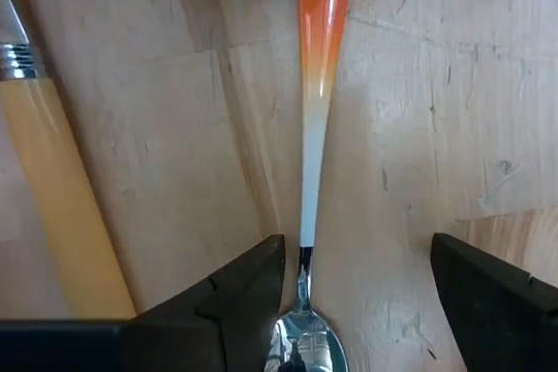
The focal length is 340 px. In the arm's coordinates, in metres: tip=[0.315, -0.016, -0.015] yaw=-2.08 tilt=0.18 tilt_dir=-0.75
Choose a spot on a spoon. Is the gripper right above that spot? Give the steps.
Spoon: at (309, 177)
Going straight down, the gripper lands at: (360, 247)
Offset right in the image ≈ -0.017 m
Offset up in the image ≈ 0.024 m
Image right, in the arm's axes = (cos(yaw), sin(yaw)) = (cos(-2.08), sin(-2.08)) = (-0.487, -0.873)
Image up, in the arm's axes = (-sin(yaw), cos(yaw)) = (0.873, -0.487)
Move = offset right · image right + offset up · image up = -0.017 · (-0.487, -0.873) + 0.024 · (0.873, -0.487) = (0.029, 0.003) m
Goal = tip + move = (0.315, -0.016) + (0.029, 0.003) = (0.344, -0.013) m
Length of the move = √(0.029² + 0.003²) = 0.029 m
Lined up (within 0.02 m)? 0.029 ≥ 0.02, so no
